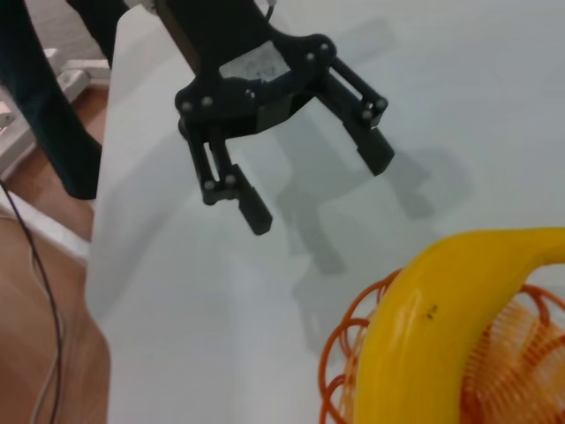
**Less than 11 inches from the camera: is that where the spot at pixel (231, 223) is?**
no

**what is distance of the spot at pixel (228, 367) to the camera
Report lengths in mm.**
Roughly 305 millimeters from the viewpoint.

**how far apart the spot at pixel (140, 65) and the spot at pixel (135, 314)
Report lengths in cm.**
Best guess: 29.3 centimeters.

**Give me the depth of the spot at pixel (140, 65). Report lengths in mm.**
I'd estimate 540 millimeters.

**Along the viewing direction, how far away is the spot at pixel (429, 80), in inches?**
About 16.4 inches from the camera.

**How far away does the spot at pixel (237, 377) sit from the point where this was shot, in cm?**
30.0 centimeters or so.

